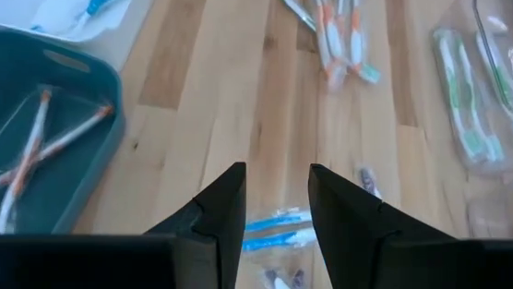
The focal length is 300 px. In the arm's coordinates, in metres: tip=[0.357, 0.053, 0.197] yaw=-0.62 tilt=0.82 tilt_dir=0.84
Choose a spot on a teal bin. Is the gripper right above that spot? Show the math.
Teal bin: at (6, 62)
Going straight down, the gripper lands at: (234, 233)
Error right in the image ≈ -0.228 m
Error up in the image ≈ 0.146 m
Image right, in the arm's axes = (cos(yaw), sin(yaw)) = (cos(-0.62), sin(-0.62)) = (0.814, -0.581)
Image up, in the arm's axes = (-sin(yaw), cos(yaw)) = (0.581, 0.814)
Move = error right × image right + error up × image up = -0.228 × (0.814, -0.581) + 0.146 × (0.581, 0.814) = (-0.101, 0.251) m
Goal = tip + move = (0.357, 0.053) + (-0.101, 0.251) = (0.256, 0.304) m
Distance to move = √((-0.101)² + 0.251²) = 0.271 m
Lined up (within 0.02 m)? 0.271 ≥ 0.02, so no
